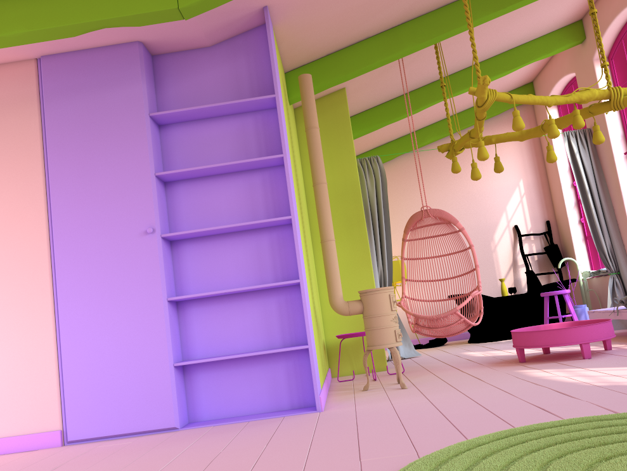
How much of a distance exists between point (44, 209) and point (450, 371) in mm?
3725

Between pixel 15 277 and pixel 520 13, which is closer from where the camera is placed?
pixel 15 277

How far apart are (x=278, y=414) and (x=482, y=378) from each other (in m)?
1.65

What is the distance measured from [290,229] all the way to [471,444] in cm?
241

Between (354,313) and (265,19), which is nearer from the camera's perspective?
(265,19)

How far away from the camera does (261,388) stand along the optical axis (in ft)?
13.7

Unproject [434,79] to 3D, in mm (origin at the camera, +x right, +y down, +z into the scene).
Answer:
(1610, -2078, 7490)

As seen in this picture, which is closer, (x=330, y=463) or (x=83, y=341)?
(x=330, y=463)

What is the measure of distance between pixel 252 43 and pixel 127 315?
2356mm

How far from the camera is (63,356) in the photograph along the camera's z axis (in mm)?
4042

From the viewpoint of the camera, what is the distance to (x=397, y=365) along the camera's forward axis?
454 cm

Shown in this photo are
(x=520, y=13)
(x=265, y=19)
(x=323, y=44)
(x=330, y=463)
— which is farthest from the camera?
(x=520, y=13)

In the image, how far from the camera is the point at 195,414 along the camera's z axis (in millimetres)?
4182

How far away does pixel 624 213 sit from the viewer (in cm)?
718

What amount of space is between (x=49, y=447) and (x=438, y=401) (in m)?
2.73

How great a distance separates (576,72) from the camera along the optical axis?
794 centimetres

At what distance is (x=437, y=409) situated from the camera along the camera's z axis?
3425mm

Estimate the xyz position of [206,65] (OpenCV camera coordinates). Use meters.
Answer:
(-0.87, -1.38, 4.57)

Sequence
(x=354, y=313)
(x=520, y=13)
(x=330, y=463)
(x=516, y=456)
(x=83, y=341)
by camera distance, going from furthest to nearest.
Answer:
(x=520, y=13), (x=354, y=313), (x=83, y=341), (x=330, y=463), (x=516, y=456)

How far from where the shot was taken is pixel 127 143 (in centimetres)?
425

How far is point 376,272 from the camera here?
7460 millimetres

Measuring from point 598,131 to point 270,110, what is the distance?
2.94 metres

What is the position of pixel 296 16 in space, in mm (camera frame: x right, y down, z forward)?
(-142, -1815, 4678)
